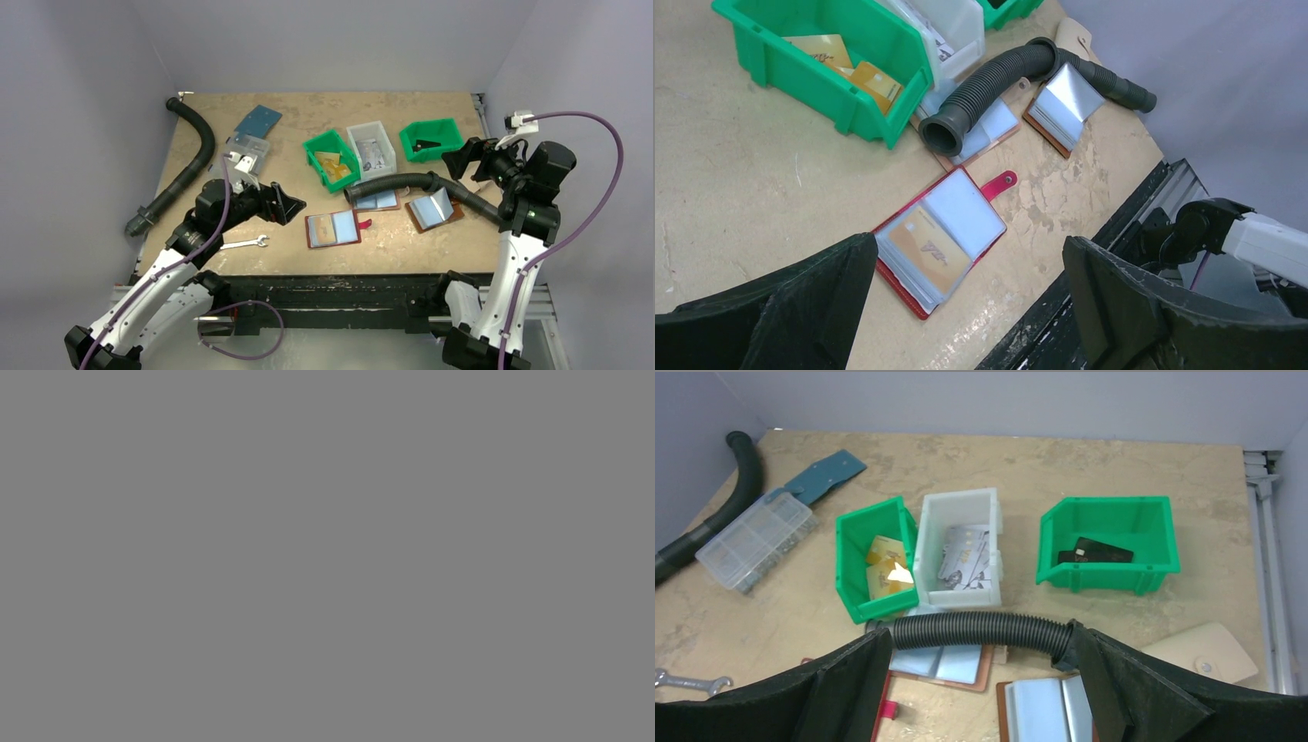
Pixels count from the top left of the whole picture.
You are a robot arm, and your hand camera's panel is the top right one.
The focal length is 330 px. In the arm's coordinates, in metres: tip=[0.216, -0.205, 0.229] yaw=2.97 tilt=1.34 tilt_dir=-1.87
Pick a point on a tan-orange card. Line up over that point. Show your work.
Tan-orange card: at (920, 246)
Spot straight below the gripper: (869, 301)
Offset right in the image ~ 0.040 m
Offset up in the image ~ 0.056 m
Image right, in the arm's axes = (cos(yaw), sin(yaw)) = (cos(2.97), sin(2.97)) = (-0.985, 0.171)
Image up, in the arm's axes = (-sin(yaw), cos(yaw)) = (-0.171, -0.985)
Move = offset right * image right + offset up * image up = 0.040 * (-0.985, 0.171) + 0.056 * (-0.171, -0.985) = (-0.049, -0.048) m
Goal = tip + move = (0.216, -0.205) + (-0.049, -0.048) = (0.167, -0.253) m
Distance to move = sqrt((-0.049)**2 + (-0.048)**2) = 0.069 m
Lined up already (within 0.02 m)? 0.069 >= 0.02, so no
